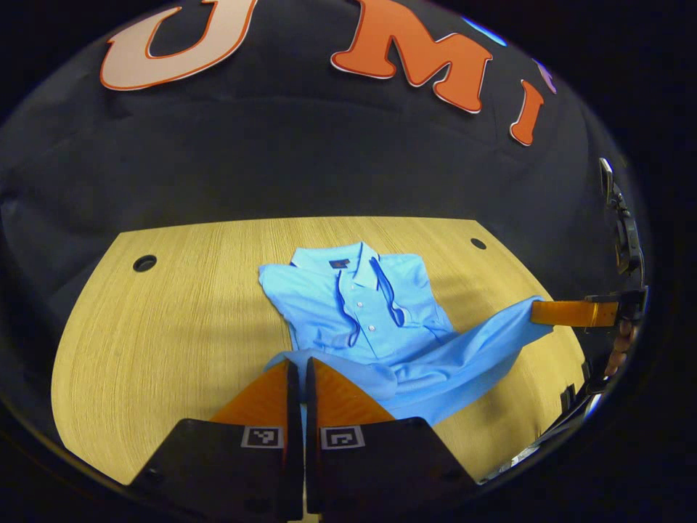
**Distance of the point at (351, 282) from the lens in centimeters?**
39.2 centimeters

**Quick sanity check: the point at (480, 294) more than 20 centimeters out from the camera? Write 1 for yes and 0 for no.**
1

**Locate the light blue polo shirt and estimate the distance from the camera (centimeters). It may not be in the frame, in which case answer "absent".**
(360, 304), 36.2 centimeters

